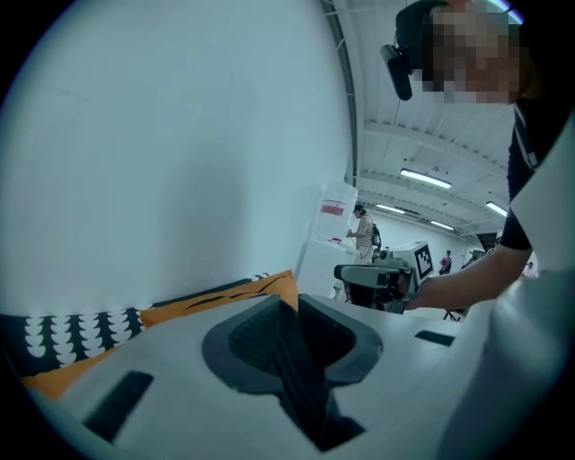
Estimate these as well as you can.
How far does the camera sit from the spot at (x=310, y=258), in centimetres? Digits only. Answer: 94
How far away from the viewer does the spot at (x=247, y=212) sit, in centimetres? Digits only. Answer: 44
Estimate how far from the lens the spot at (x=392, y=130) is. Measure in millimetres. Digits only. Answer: 1441
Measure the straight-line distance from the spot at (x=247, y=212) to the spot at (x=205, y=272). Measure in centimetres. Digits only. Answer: 23
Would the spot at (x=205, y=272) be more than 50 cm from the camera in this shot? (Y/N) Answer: N.
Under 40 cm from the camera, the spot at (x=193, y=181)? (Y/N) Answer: Y.
